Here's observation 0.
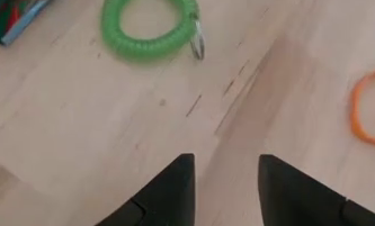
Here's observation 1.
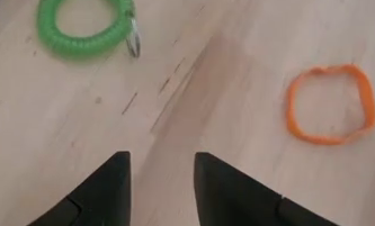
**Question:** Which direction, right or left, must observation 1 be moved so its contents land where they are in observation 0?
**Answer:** Right

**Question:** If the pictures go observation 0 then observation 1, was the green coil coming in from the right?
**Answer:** Yes

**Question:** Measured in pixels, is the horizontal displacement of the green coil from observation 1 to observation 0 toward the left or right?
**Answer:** Right

